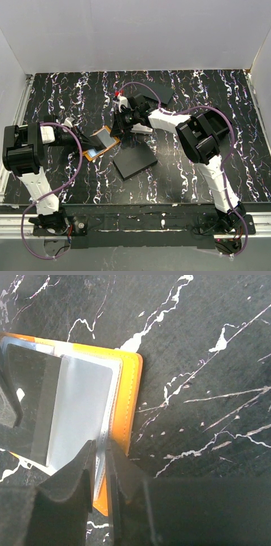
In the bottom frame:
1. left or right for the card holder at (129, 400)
Right, that's it.
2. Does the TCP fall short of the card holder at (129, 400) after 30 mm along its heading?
no
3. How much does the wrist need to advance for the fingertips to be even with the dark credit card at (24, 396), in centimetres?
Still 5.6 cm.
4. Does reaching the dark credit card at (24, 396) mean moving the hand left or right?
Pretty sure it's left.
